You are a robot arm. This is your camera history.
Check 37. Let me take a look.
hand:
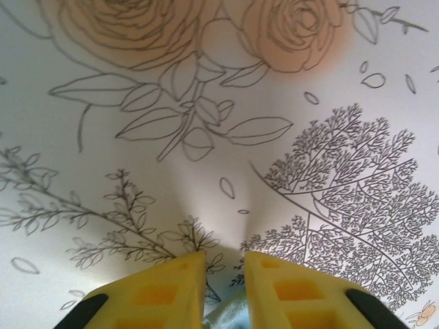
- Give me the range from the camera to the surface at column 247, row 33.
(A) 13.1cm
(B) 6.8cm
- B
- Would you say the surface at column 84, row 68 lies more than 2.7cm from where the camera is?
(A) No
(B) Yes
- B
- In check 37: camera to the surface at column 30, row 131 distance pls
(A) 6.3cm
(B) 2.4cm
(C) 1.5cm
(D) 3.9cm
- A
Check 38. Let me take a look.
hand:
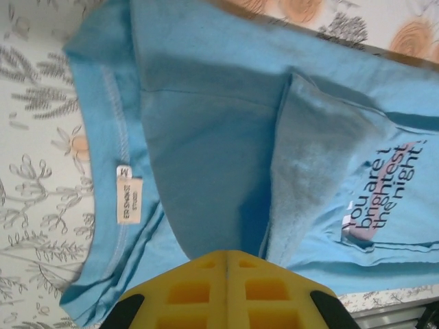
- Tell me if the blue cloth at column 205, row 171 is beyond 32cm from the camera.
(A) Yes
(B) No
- B
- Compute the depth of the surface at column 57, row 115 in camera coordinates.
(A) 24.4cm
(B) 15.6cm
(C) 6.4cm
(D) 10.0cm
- B
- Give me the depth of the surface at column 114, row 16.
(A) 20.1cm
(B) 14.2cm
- B
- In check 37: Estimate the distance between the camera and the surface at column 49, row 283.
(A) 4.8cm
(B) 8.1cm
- B
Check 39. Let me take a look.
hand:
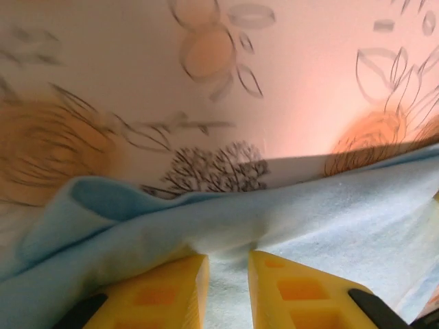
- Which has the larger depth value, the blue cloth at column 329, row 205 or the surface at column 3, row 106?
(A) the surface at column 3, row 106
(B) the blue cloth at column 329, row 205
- B
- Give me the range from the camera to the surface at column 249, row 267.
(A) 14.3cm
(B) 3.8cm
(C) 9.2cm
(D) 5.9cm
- C
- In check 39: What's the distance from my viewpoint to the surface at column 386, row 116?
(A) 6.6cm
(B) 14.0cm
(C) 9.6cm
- C
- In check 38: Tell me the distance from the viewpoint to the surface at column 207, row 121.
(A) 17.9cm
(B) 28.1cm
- A
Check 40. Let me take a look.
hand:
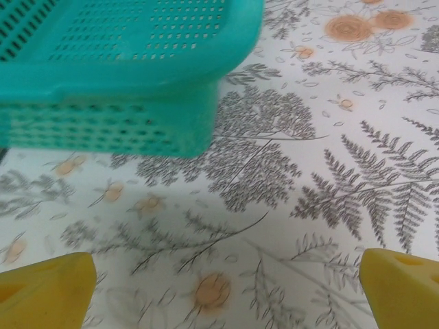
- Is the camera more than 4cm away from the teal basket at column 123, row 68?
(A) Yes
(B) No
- A
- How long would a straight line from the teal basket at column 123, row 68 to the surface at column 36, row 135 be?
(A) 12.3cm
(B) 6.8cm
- A
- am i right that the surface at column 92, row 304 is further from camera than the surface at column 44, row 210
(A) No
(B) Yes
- A
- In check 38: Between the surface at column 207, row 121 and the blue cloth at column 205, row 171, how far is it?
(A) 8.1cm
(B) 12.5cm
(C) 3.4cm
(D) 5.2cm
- C
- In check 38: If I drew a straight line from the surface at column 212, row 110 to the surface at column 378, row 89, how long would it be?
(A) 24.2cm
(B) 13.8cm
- B
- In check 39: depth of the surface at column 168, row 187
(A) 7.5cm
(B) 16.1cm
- A
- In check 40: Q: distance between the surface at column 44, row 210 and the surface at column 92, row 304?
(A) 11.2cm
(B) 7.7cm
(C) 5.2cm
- B
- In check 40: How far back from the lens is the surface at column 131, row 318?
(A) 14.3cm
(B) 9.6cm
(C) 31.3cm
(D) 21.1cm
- A
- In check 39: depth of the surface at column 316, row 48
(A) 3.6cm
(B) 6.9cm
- B
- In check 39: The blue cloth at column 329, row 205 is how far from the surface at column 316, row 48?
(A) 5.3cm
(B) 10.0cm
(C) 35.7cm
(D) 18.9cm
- A
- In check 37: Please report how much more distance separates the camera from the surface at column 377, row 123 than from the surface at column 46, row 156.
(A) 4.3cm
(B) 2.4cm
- B
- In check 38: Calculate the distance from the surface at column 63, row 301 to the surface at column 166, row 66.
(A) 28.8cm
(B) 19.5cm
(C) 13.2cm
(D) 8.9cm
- B
